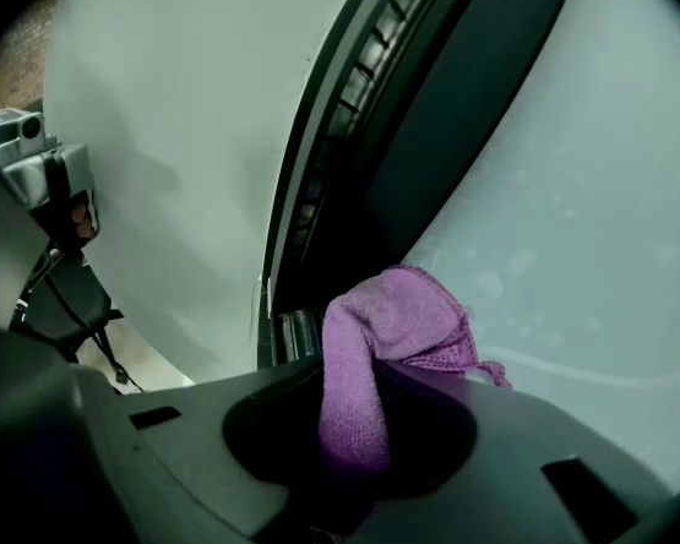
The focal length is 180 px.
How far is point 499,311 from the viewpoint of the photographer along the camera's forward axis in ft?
0.236

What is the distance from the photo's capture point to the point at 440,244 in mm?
103

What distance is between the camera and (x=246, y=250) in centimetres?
22.7

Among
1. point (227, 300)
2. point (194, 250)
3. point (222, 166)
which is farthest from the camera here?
point (227, 300)

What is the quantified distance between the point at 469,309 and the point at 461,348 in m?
0.025

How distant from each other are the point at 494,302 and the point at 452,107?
0.325 ft

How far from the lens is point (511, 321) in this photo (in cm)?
6.6

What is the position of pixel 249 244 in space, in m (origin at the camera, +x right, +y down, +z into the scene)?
(-0.114, -0.034, 0.222)

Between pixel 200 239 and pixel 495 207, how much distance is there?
10.90 inches

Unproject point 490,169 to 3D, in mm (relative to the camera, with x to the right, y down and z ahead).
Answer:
(79, -55, 72)

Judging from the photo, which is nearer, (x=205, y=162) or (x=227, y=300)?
(x=205, y=162)

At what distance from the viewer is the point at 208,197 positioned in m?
0.167

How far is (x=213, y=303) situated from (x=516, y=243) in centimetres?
36.4

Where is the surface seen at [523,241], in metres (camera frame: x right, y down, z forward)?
(0.084, -0.014, 0.061)

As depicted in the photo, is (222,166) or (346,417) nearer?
(346,417)

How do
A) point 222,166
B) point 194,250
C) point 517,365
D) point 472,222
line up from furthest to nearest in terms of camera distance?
1. point 194,250
2. point 222,166
3. point 472,222
4. point 517,365

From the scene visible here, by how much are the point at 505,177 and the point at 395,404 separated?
12.5 cm

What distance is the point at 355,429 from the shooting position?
0.070m

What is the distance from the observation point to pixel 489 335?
79 millimetres

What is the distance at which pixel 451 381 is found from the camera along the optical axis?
0.213 feet

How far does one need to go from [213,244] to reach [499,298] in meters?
0.274

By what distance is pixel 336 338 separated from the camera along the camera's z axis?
0.312ft
